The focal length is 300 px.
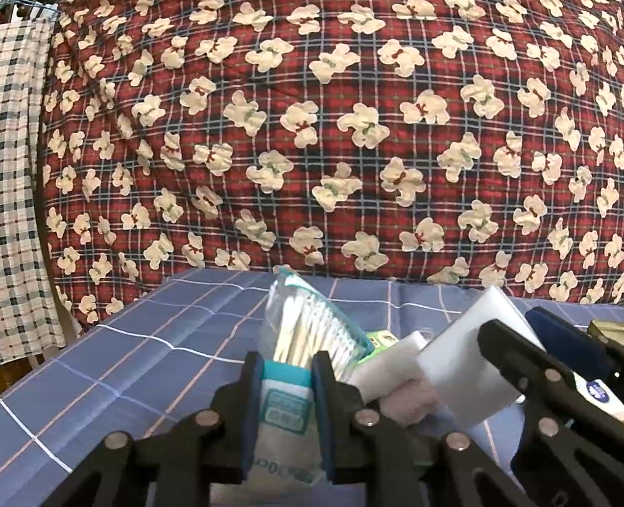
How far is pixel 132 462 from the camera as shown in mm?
51

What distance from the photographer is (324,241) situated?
49.7 centimetres

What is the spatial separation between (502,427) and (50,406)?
0.403m

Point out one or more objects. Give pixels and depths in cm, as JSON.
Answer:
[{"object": "swab packet", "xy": [284, 420], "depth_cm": 9.3}, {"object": "cotton-swab bag", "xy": [296, 342], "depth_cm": 12.8}]

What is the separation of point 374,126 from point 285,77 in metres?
0.159

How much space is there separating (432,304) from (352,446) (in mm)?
393

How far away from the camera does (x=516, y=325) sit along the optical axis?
114mm

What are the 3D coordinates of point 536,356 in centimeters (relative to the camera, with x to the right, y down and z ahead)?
(8.7, 3.6, 8.6)

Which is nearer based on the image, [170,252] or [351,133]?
[351,133]

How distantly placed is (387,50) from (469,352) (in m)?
0.458

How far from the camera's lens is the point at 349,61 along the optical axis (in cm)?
39.7

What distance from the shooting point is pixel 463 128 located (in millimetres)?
395

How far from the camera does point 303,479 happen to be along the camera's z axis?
3.42 inches

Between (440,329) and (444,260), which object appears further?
(444,260)

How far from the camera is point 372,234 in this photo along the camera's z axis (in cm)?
47.6

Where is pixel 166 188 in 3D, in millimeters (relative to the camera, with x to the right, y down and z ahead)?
(-288, -137, 542)

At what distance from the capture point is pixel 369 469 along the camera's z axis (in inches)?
2.35

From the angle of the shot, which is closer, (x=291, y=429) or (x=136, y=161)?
(x=291, y=429)
